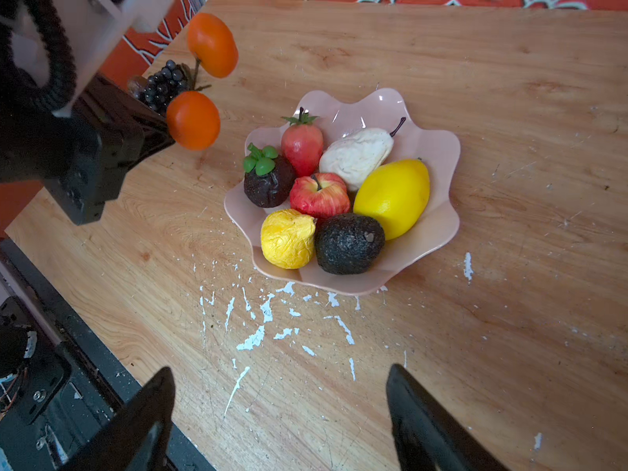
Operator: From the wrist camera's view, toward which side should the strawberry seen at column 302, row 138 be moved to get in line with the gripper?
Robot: left
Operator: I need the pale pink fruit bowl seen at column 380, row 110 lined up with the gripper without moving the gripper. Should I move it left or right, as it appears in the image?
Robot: left
